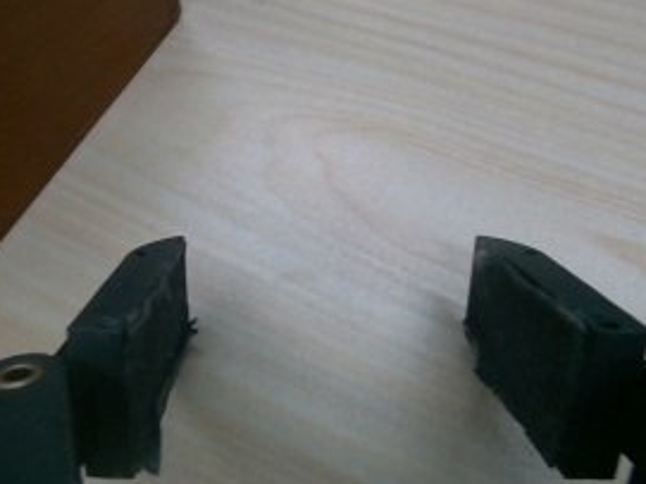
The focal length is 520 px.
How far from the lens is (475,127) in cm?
13.5

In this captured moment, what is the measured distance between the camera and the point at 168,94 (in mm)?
135

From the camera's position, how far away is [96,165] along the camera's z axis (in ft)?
0.405

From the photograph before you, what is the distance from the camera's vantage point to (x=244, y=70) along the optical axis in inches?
5.54

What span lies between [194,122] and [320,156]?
0.034 metres

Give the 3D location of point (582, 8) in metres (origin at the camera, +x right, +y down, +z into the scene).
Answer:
(0.076, -0.069, 0.158)

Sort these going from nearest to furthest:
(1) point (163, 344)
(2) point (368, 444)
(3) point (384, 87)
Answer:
(1) point (163, 344) < (2) point (368, 444) < (3) point (384, 87)

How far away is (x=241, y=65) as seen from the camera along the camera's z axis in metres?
0.141

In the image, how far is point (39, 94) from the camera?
10.7 centimetres

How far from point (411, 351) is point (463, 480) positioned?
0.98 inches

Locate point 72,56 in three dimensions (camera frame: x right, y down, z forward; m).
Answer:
(-0.057, -0.042, 0.112)

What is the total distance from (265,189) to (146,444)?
6.8cm

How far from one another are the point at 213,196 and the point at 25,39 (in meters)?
0.050

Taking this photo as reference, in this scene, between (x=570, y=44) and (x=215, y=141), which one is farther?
(x=570, y=44)

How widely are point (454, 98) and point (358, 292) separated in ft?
0.202

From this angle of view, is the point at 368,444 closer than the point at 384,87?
Yes

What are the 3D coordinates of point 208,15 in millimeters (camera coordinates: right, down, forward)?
(-34, -67, 150)

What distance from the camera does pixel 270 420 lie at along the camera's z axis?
0.326ft

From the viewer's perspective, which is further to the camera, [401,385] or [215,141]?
[215,141]

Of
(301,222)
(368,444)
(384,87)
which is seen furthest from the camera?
(384,87)

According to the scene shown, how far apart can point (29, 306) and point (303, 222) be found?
0.206 ft

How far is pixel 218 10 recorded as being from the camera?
151mm

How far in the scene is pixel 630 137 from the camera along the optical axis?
0.135 metres
